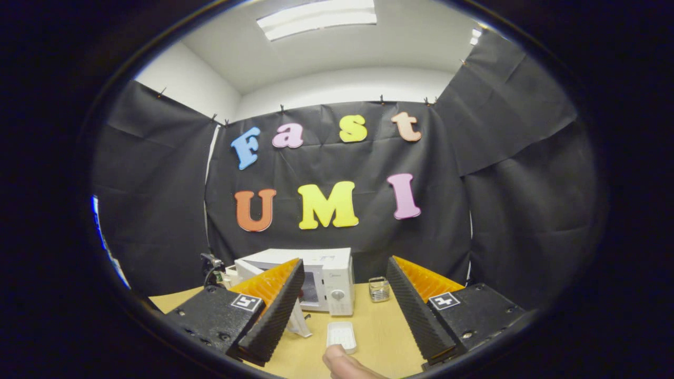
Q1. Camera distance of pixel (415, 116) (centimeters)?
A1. 103.7 centimeters.

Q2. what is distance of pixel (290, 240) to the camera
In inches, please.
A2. Approximately 38.0 inches.

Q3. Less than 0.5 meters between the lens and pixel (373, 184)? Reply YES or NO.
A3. NO

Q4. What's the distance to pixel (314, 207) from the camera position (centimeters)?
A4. The depth is 101.2 centimeters.

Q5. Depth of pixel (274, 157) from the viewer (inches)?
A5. Roughly 42.0 inches.

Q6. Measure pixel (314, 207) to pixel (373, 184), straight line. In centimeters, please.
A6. About 39.6 centimeters, straight-line.

